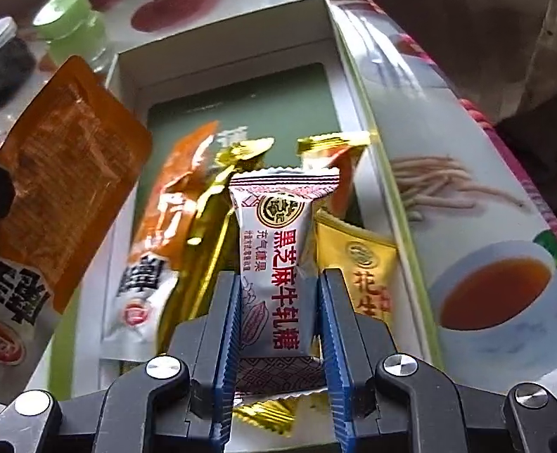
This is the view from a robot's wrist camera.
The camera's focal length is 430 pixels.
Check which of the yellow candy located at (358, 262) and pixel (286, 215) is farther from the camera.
the yellow candy located at (358, 262)
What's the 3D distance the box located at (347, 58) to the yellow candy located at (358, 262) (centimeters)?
about 11.6 cm
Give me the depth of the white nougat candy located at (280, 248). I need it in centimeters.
about 11.8 cm
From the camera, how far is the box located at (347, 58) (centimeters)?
about 21.5 cm
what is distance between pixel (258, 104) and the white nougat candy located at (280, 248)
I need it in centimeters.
about 15.5 cm
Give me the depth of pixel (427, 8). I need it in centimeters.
about 49.7 cm
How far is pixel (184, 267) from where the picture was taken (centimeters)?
about 17.5 cm
